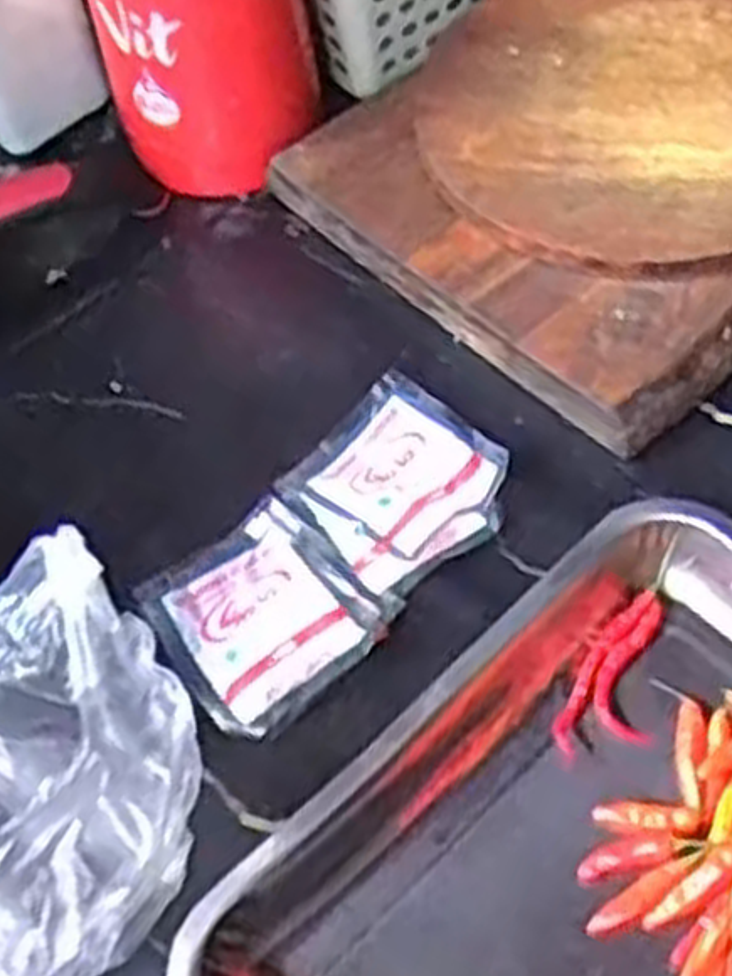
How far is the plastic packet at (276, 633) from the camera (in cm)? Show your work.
Edges: (181, 678), (333, 557)
Physical size ~ 9.0 cm
Size in the image = sqrt((333 - 181)**2 + (678 - 557)**2) = 194 px
Focal length ~ 1320 px
Depth = focal length * physical size / size in the image = 1320 * 9.0 / 194 = 61.2 cm
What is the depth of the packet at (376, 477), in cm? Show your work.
Edges: (502, 447), (363, 590)
Physical size ~ 9.9 cm
Size in the image = sqrt((502 - 363)**2 + (590 - 447)**2) = 199 px
Depth = focal length * physical size / size in the image = 1320 * 9.9 / 199 = 65.7 cm
